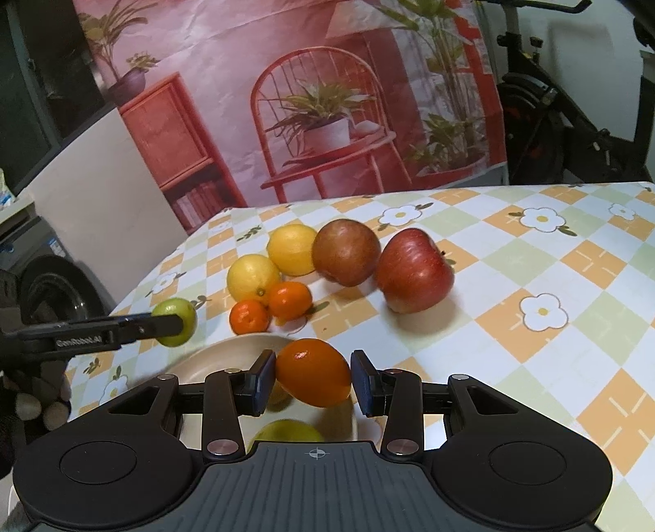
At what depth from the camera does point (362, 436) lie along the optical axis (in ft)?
0.57

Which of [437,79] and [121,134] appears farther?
[121,134]

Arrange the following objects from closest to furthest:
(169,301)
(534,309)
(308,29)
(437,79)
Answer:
(534,309), (169,301), (308,29), (437,79)

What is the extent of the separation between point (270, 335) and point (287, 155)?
2.467ft

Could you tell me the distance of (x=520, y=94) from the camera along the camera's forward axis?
0.79 meters

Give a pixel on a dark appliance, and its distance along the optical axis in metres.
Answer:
[53,287], 0.933 metres

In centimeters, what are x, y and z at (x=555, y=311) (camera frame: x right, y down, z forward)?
(18.4, 1.9, 17.8)

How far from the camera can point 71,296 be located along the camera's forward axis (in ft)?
3.30

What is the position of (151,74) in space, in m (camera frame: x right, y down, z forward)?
(-0.454, -0.594, 0.613)

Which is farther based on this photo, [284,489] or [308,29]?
[308,29]

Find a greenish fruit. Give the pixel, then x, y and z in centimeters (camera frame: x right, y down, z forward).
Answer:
(286, 432), at (-1.4, 7.5, 14.5)

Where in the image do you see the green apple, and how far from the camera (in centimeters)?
[181,315], 25.4 centimeters

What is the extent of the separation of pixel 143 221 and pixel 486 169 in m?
1.41

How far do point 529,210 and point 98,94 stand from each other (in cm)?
155.3

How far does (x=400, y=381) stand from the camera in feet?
0.31

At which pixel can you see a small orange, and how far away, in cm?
(312, 373), 13.3 cm

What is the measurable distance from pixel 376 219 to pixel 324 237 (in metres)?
0.14

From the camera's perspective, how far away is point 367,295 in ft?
0.92

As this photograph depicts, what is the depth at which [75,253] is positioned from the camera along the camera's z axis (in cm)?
107.7

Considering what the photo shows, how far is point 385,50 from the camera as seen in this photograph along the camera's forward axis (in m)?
0.72

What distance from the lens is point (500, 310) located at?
205 millimetres
